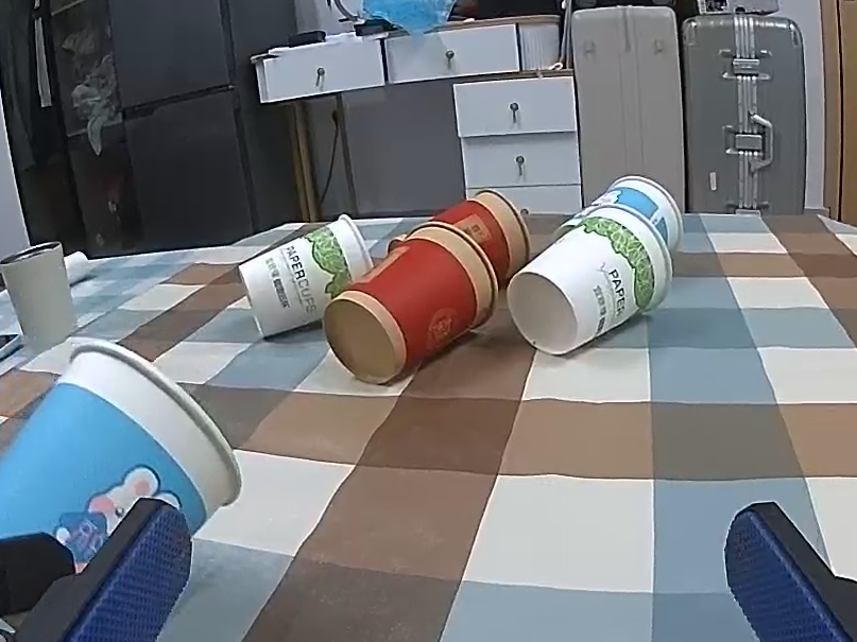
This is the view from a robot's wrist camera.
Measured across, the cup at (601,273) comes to 6.1 centimetres.
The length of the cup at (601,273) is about 10.2 centimetres.
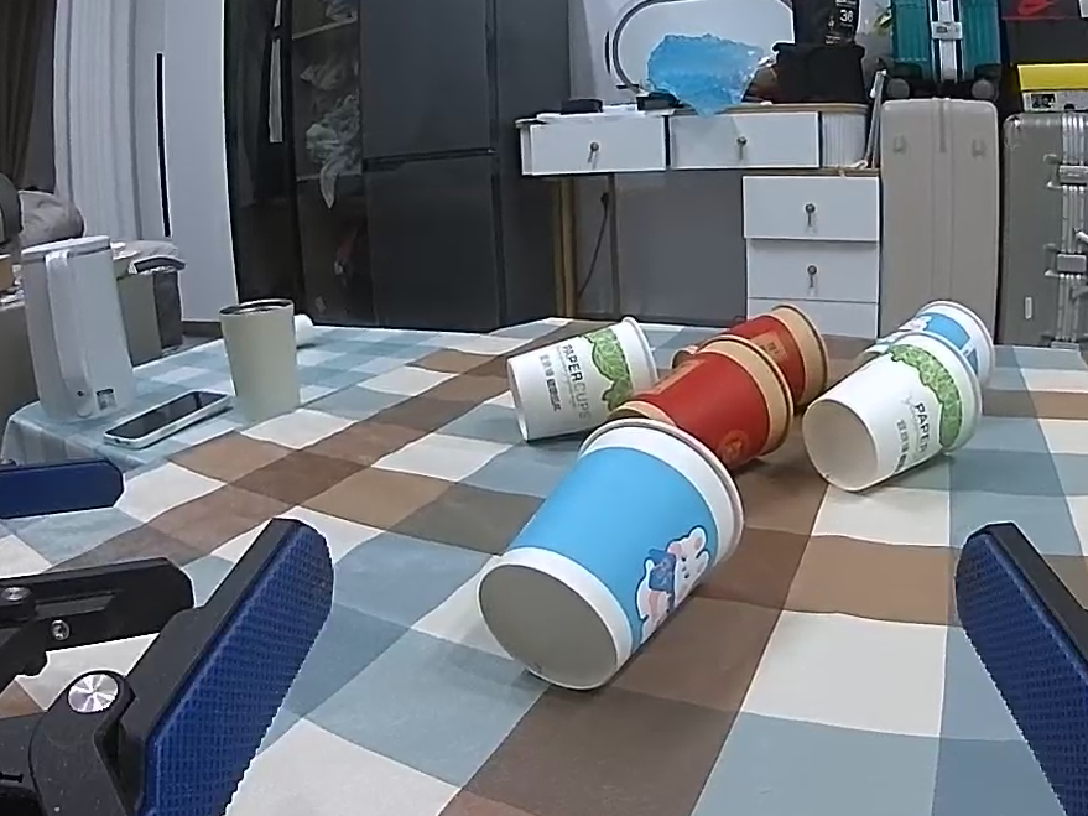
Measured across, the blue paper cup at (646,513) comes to 5.7 centimetres.
